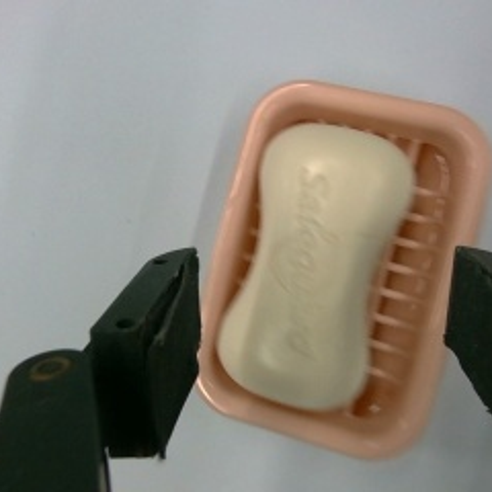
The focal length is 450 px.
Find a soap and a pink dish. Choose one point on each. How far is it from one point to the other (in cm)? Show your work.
Soap: at (312, 269), depth ≈ 14.3 cm
Pink dish: at (458, 173), depth ≈ 16.1 cm
Difference across the image ≈ 6.4 cm
Depth difference = 16.1 - 14.3 = 1.8 cm
Total distance = √(difference across the image² + depth difference²) = √(6.4² + 1.8²) = 6.6 cm
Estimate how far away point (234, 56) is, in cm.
19.2
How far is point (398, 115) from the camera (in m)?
0.16
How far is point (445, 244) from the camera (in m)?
0.16
